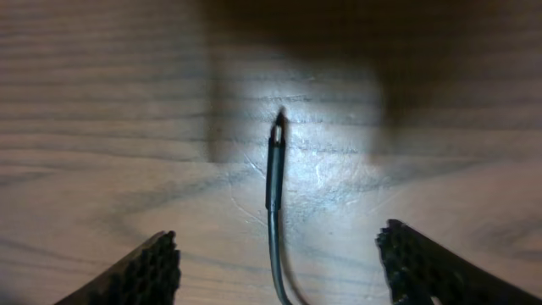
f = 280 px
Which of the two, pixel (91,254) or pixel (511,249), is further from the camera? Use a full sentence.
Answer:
Between pixel (91,254) and pixel (511,249), the object deeper in the scene is pixel (91,254).
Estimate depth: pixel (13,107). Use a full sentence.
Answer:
Pixel (13,107) lies at roughly 120 mm from the camera.
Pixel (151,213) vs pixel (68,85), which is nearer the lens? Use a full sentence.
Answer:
Comparing pixel (151,213) with pixel (68,85), the nearer to the camera is pixel (68,85).
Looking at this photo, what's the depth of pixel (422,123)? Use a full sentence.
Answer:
From the lens, pixel (422,123) is about 100 mm away.
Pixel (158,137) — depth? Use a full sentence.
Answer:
Pixel (158,137) is at a depth of 119 mm.
